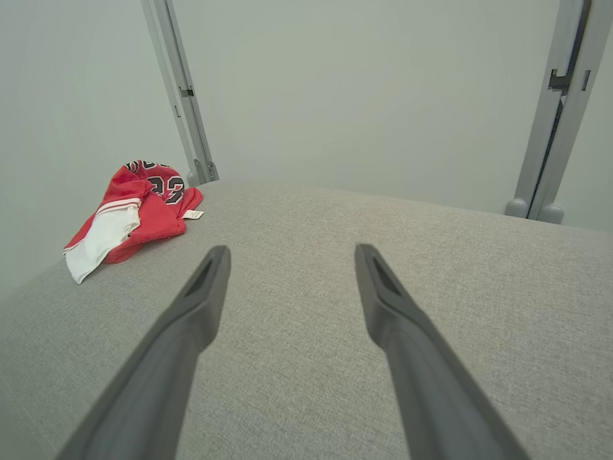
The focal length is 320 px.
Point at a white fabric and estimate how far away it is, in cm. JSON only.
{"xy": [115, 222], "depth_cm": 47.0}
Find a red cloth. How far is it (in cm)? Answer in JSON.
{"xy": [145, 184], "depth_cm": 50.5}
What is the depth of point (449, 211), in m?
0.436
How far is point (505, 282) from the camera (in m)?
0.297
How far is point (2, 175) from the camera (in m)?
0.655
